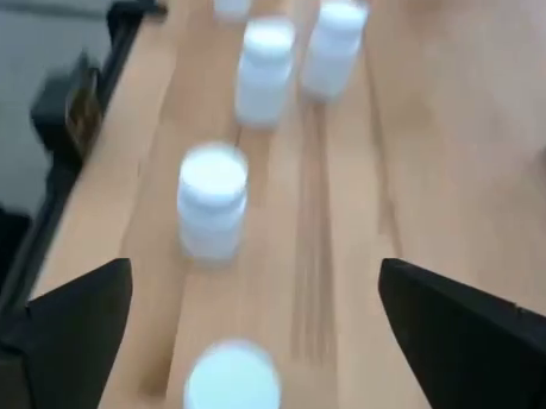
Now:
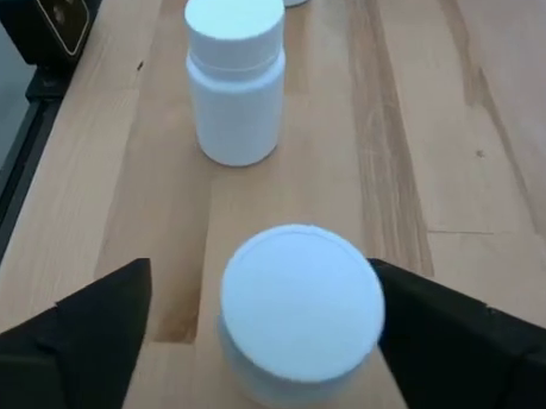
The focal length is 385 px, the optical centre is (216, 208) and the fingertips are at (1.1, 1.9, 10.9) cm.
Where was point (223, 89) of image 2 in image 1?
[201, 225]
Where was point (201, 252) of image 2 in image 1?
[174, 333]
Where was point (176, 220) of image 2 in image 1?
[158, 304]
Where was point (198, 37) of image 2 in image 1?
[187, 187]
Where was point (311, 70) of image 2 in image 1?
[271, 186]
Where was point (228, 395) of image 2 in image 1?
out of view
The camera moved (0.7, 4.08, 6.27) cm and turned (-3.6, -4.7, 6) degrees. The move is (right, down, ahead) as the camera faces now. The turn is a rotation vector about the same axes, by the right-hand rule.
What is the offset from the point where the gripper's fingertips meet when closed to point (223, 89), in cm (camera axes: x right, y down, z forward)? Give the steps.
Match in image 1: (201, 225)
Lens distortion: small
Without the rotation = (201, 225) rotated by (3.6, 4.7, -6) degrees = (233, 201)
Parallax in y = 201 - 89 = 112 px
Pixels from centre = 201 - 208 = -7 px
Depth = (focal length · move down - pixels from centre · move ahead) / parallax = (385 · 4.08 - (-7) · 6.27) / 112 = (1570.8 - (-43.89)) / 112 = 1614.69 / 112 = 14.4 cm
Right of the camera = (x - centre x) · depth / focal length = (223 - 216) · 14.4 / 385 = 0.3 cm
Down from the camera = (y - centre y) · depth / focal length = (89 - 208) · 14.4 / 385 = -4.5 cm
Offset = (right, down, depth) - fingertips = (0.3, -4.5, 14.4) - (1.1, 1.9, 10.9) = (-0.8, -6.4, 3.5) cm
Between the fingers? no
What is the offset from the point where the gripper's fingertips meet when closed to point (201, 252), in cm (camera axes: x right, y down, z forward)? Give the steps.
Match in image 1: (174, 333)
Lens distortion: small
Without the rotation = (174, 333) rotated by (3.6, 4.7, -6) degrees = (218, 308)
Parallax in y = 308 - 252 = 56 px
Pixels from centre = 308 - 208 = 100 px
Depth = (focal length · move down - pixels from centre · move ahead) / parallax = (385 · 4.08 - 100 · 6.27) / 56 = (1570.8 - 627) / 56 = 943.8 / 56 = 16.9 cm
Right of the camera = (x - centre x) · depth / focal length = (201 - 216) · 16.9 / 385 = -0.7 cm
Down from the camera = (y - centre y) · depth / focal length = (252 - 208) · 16.9 / 385 = 1.9 cm
Offset = (right, down, depth) - fingertips = (-0.7, 1.9, 16.9) - (1.1, 1.9, 10.9) = (-1.8, 0.0, 6.0) cm
Between the fingers? no
